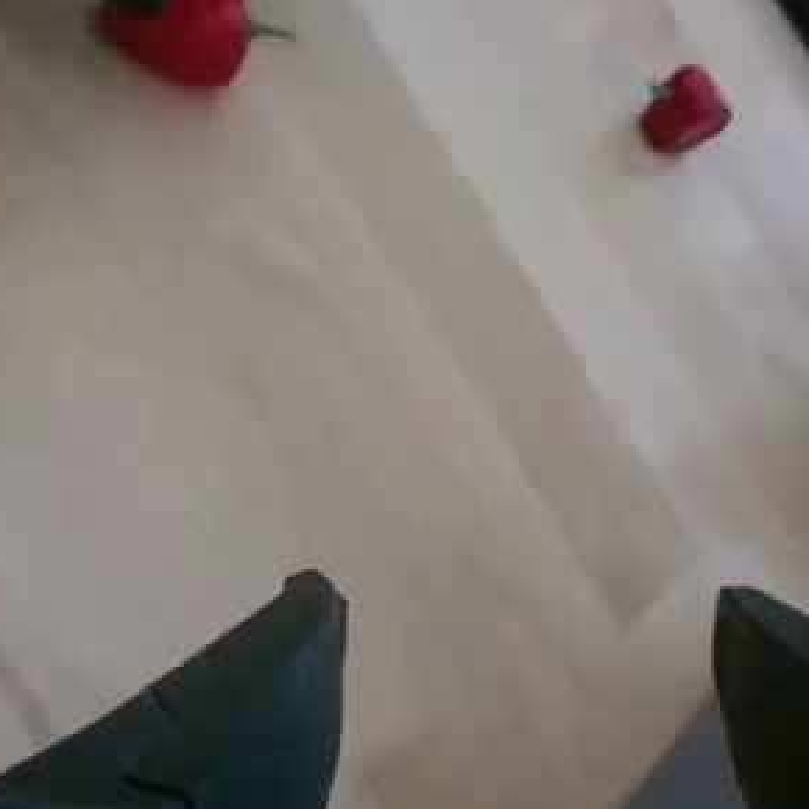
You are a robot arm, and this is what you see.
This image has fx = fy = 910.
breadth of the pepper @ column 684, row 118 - 0.032 metres.
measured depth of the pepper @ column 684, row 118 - 0.351 metres.
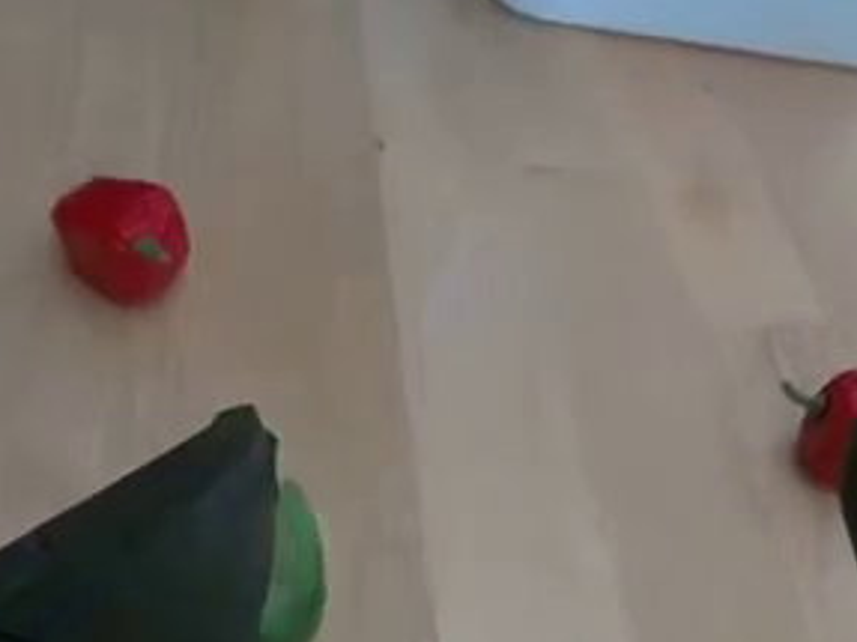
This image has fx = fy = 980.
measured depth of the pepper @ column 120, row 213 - 0.245 metres.
